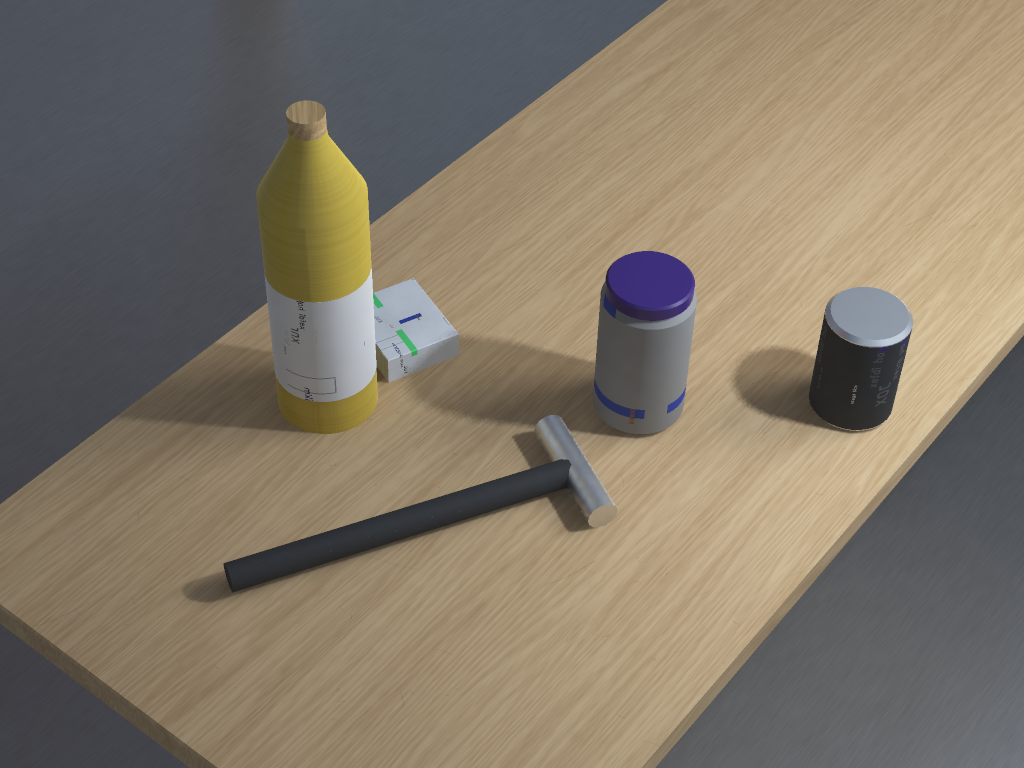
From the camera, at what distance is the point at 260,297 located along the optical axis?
277.0 centimetres

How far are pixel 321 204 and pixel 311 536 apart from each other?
10.55 inches

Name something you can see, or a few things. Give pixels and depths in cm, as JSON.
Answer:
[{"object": "box", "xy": [410, 331], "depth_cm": 159.6}, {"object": "bottle", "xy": [318, 278], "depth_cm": 141.6}]

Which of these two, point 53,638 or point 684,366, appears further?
point 684,366

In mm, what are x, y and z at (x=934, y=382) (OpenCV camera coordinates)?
(381, -1, 1602)

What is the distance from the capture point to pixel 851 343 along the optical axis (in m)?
1.485

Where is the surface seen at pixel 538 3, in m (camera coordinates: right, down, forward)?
(0.050, -0.719, 3.362)

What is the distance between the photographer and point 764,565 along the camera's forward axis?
57.06 inches

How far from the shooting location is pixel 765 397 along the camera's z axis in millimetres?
1585

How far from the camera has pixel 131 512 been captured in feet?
4.844

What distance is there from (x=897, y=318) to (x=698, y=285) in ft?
0.798

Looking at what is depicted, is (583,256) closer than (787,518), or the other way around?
(787,518)

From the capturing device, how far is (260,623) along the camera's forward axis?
139.9cm

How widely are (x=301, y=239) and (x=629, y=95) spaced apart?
2.038 ft

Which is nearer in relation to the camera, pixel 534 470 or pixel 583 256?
pixel 534 470

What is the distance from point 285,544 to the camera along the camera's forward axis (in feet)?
4.676

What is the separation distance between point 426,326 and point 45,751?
3.003 ft

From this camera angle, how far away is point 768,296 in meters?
1.679
